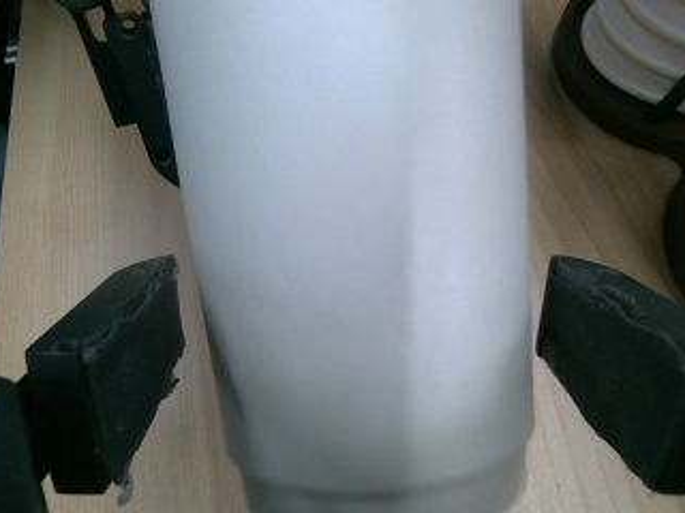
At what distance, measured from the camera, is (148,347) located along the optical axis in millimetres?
79

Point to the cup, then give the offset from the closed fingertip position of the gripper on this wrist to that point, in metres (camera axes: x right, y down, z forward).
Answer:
(362, 234), offset (-0.001, -0.010, -0.045)

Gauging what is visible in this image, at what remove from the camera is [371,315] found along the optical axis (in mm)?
70

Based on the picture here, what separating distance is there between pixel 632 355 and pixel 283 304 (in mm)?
56

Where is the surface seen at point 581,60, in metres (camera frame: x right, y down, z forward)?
(0.104, -0.086, 0.207)

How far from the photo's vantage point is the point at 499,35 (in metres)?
0.071

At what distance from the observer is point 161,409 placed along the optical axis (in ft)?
0.558

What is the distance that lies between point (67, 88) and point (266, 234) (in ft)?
0.712

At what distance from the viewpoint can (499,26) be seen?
0.234ft

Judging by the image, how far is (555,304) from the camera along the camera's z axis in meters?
0.088

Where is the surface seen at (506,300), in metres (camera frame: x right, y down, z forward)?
(0.027, 0.007, 0.077)

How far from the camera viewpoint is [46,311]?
0.618 ft

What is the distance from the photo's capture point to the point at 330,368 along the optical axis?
8.5cm

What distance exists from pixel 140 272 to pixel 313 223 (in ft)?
0.123

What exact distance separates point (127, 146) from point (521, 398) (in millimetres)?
207

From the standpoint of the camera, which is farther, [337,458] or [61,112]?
[61,112]

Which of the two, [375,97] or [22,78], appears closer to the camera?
[375,97]

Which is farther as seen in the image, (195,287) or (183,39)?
(195,287)
